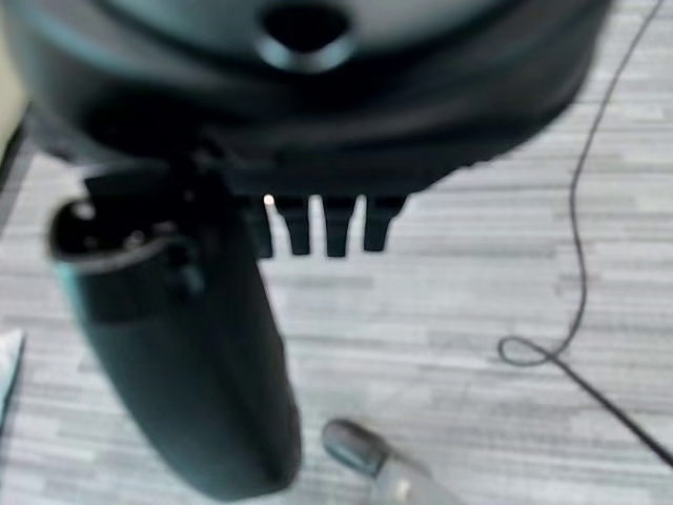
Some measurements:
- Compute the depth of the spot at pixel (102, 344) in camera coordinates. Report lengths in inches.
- around 2.5 in
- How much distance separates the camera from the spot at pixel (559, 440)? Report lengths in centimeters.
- around 55.3 cm
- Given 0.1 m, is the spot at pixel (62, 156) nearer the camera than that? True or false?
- true
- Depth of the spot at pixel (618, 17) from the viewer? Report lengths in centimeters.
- around 78.5 cm
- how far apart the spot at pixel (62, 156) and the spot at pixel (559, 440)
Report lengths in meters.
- around 0.742 m
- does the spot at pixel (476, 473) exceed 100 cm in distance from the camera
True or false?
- false
